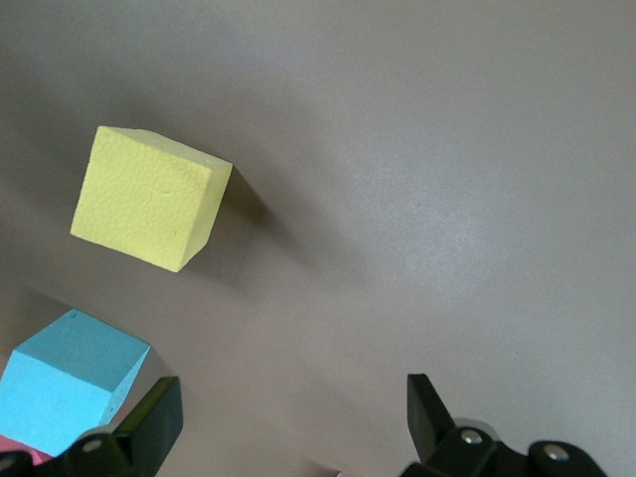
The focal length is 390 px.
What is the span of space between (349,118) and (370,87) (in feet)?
0.075

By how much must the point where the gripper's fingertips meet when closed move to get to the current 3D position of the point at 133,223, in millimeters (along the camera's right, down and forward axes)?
(-88, -69, 39)

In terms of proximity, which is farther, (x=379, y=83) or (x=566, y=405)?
(x=566, y=405)

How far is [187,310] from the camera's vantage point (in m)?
0.278

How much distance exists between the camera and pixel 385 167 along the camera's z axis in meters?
0.256

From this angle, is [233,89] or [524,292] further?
[524,292]

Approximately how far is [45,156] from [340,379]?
0.843ft

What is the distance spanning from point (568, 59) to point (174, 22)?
24.8cm

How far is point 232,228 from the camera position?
264 mm

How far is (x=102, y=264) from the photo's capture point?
0.882 feet

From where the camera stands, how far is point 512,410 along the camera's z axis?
0.302m

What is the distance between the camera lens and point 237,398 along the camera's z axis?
29.5 centimetres

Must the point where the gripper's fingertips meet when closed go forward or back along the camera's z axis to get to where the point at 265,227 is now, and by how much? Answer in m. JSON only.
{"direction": "forward", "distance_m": 0.100}

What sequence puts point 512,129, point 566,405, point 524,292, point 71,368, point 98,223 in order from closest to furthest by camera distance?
point 98,223, point 71,368, point 512,129, point 524,292, point 566,405

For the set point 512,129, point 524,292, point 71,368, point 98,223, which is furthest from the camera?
point 524,292

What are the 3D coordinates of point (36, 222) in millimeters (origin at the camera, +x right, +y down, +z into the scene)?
(-195, -12, 261)

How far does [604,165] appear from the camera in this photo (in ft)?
0.845

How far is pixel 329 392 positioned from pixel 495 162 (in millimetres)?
205

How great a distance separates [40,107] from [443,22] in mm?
260

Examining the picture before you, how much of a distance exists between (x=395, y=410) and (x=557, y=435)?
0.136 meters

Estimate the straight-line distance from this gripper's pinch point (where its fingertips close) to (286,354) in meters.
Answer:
0.126

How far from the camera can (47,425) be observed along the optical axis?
232 mm

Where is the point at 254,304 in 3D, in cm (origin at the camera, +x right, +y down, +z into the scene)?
(-4.7, 4.6, 27.7)

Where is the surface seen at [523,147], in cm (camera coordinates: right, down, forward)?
(13.5, -6.2, 25.4)

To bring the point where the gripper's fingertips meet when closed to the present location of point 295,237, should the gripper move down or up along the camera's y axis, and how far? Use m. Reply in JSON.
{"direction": "up", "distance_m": 0.062}

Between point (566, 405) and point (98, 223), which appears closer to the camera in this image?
point (98, 223)

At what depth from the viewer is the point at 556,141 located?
25.3cm
